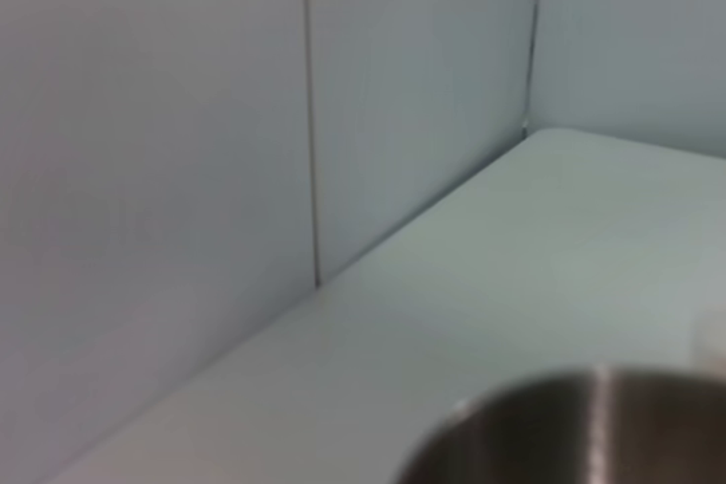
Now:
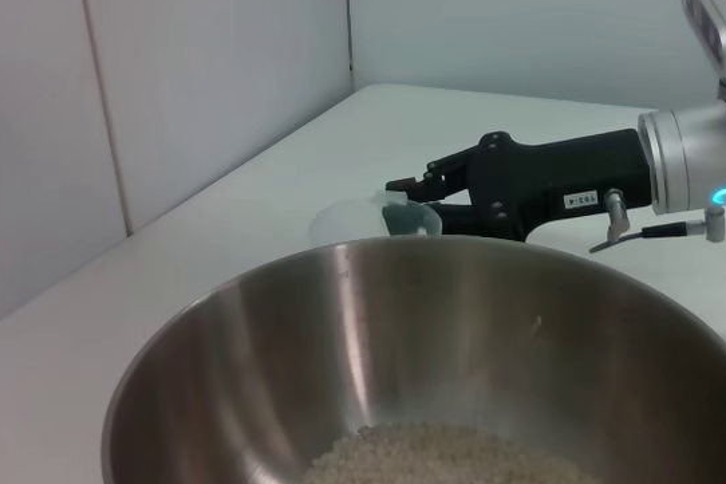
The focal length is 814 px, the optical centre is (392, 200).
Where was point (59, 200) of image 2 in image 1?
[265, 251]
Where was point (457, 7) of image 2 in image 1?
[649, 57]
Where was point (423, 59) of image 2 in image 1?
[605, 107]
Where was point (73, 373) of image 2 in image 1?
[277, 439]
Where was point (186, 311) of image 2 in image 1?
[432, 433]
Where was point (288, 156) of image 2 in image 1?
[467, 206]
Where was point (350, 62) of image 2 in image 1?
[526, 103]
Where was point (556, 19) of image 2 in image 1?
out of view
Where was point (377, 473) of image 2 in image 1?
out of view
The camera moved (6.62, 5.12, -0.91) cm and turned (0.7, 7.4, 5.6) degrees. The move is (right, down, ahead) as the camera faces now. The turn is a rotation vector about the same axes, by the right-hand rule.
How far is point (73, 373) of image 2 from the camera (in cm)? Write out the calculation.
Match in image 1: (277, 439)
Lens distortion: small
Corrected for the turn = (277, 439) rotated by (-0.7, -7.4, -5.6) degrees = (192, 472)
Shift in x = 192 - 73 = 119 px
Pixels from centre = 192 - 392 = -200 px
Depth = (focal length * move right - pixels from centre * move ahead) / shift = (814 * 6.62 - (-200) * (-0.91)) / 119 = (5388.68 - 182) / 119 = 5206.68 / 119 = 43.8 cm
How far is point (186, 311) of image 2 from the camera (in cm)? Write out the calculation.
Match in image 1: (432, 433)
Lens distortion: small
Corrected for the turn = (432, 433) rotated by (-0.7, -7.4, -5.6) degrees = (350, 444)
Shift in x = 350 - 186 = 164 px
Pixels from centre = 350 - 392 = -42 px
Depth = (focal length * move right - pixels from centre * move ahead) / shift = (814 * 6.62 - (-42) * (-0.91)) / 164 = (5388.68 - 38.22) / 164 = 5350.46 / 164 = 32.6 cm
